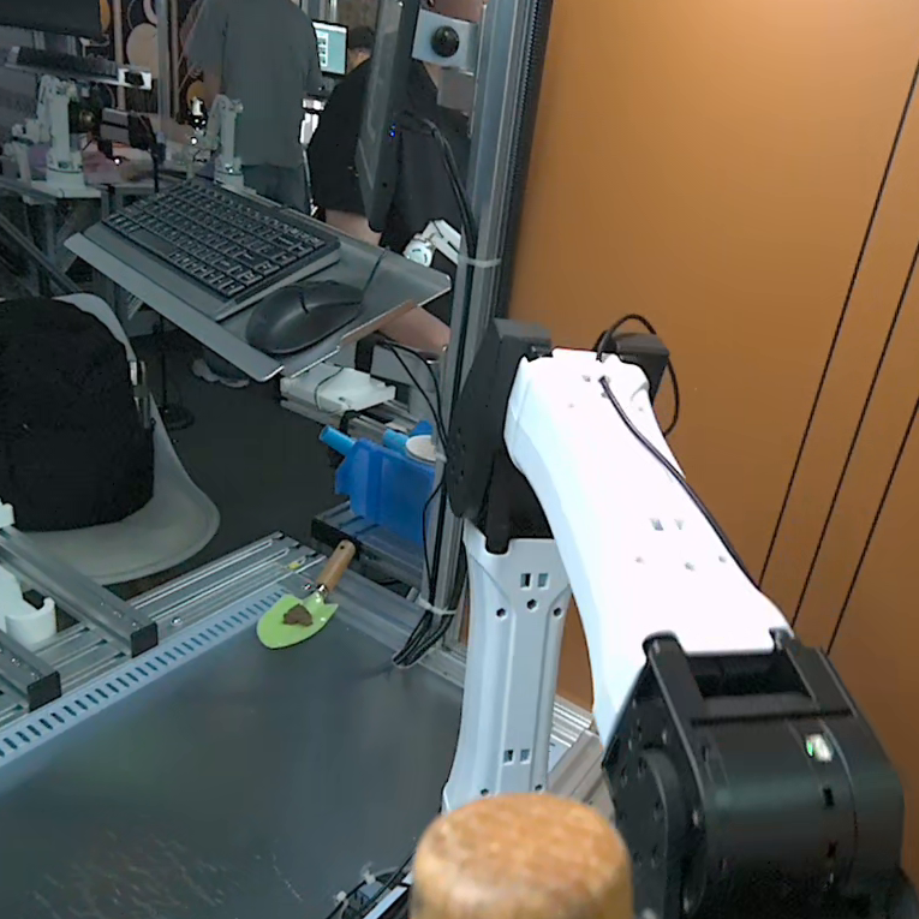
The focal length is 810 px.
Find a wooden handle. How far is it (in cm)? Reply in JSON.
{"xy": [523, 869], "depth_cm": 7.0}
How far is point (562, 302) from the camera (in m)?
0.762
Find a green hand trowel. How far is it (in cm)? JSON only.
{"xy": [291, 624], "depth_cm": 92.3}
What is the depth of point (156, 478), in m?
1.940
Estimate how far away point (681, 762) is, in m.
0.253
